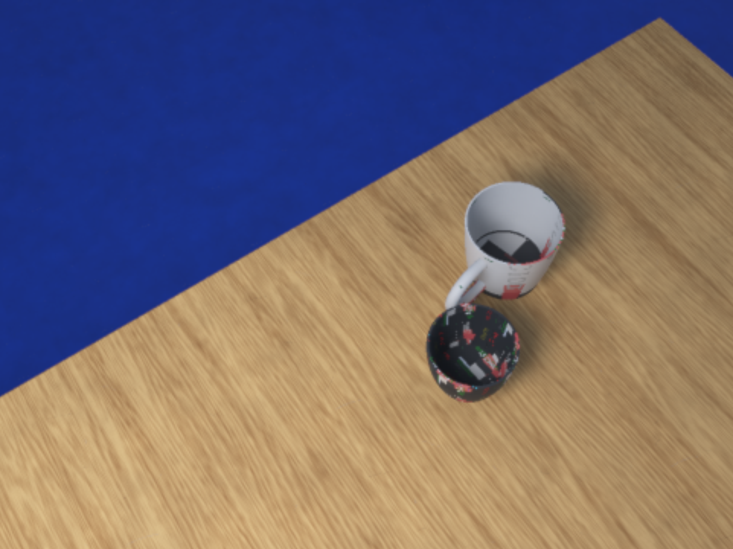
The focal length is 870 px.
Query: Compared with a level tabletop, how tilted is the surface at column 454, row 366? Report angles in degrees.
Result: approximately 0 deg
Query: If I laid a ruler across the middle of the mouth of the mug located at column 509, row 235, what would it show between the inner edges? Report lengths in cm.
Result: approximately 7.6 cm
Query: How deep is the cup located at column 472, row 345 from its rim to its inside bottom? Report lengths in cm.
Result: approximately 5.1 cm
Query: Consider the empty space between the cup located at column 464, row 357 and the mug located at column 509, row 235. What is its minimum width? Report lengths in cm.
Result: approximately 0.6 cm
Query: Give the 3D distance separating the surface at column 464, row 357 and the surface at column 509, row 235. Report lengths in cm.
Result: approximately 12.4 cm
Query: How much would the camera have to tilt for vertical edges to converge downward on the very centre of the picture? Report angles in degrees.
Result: approximately 29 deg
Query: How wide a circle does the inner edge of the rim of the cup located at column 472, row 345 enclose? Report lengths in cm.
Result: approximately 6.6 cm
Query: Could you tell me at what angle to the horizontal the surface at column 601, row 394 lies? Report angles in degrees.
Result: approximately 0 deg
